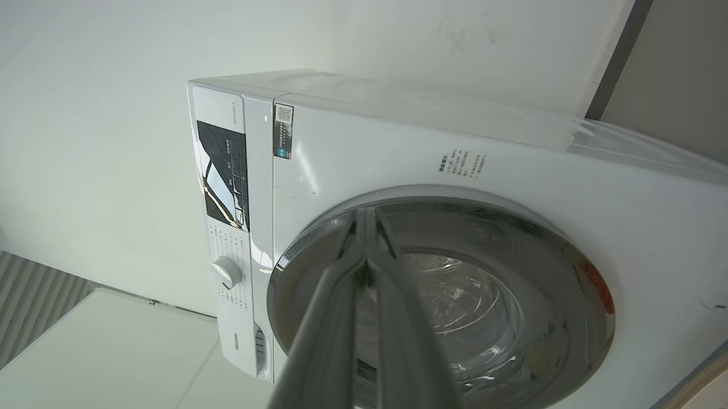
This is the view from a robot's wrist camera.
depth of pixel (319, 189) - 365 millimetres.
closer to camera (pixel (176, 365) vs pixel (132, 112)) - Pixel (132, 112).
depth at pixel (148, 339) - 1319 millimetres.
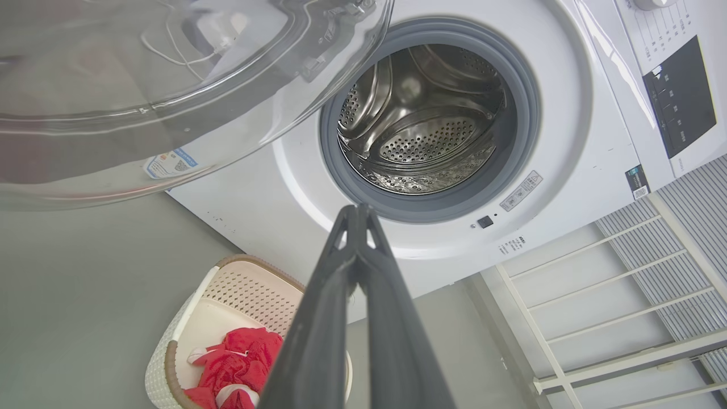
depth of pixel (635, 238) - 1417 millimetres.
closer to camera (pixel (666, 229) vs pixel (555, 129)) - Pixel (555, 129).
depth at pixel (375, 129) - 855 millimetres.
